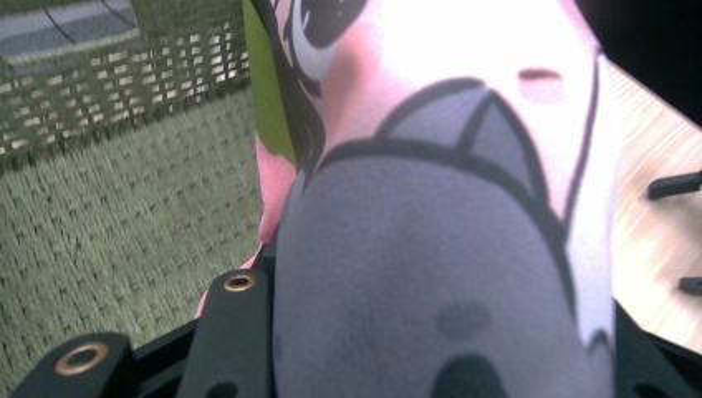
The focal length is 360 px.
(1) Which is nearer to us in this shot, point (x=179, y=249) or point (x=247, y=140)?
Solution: In the comparison between point (x=179, y=249) and point (x=247, y=140), the closer to the camera is point (x=179, y=249).
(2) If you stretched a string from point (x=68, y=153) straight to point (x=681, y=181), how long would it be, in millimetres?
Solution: Measured in 3D, the distance from point (x=68, y=153) to point (x=681, y=181) is 528 millimeters.
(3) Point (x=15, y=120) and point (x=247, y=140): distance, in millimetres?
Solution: Point (x=15, y=120) and point (x=247, y=140) sit about 156 millimeters from each other.
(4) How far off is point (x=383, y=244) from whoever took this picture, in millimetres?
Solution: The picture puts point (x=383, y=244) at a depth of 53 millimeters.
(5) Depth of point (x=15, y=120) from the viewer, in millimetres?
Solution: Relative to the camera, point (x=15, y=120) sits at a depth of 248 millimeters.
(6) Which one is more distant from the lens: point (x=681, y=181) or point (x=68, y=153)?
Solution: Of the two, point (x=681, y=181) and point (x=68, y=153), the farther is point (x=681, y=181).
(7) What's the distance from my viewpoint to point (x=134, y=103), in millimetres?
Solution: Relative to the camera, point (x=134, y=103) sits at a depth of 290 millimeters.
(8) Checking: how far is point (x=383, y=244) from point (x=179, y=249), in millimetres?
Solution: A straight line from point (x=383, y=244) to point (x=179, y=249) would be 234 millimeters long.
